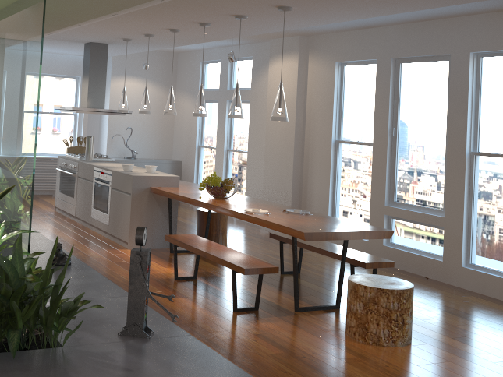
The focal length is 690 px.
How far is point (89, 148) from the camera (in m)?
9.561
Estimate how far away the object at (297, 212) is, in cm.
635.6
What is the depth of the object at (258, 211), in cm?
622.3
